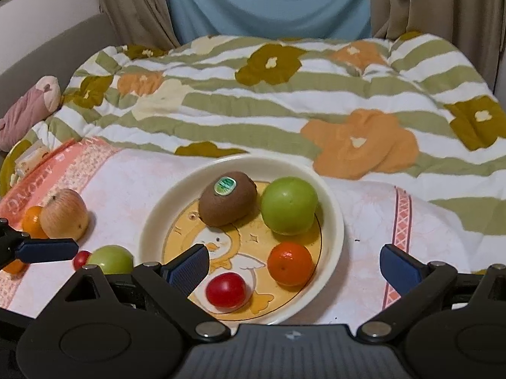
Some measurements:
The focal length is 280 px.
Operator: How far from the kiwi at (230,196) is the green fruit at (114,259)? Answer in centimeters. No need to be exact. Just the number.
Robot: 13
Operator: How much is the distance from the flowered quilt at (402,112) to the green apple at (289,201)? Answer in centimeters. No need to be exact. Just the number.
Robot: 54
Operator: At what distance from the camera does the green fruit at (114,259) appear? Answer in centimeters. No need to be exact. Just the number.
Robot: 22
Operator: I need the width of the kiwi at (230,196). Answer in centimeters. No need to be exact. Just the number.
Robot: 6
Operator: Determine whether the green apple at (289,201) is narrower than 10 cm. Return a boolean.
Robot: True
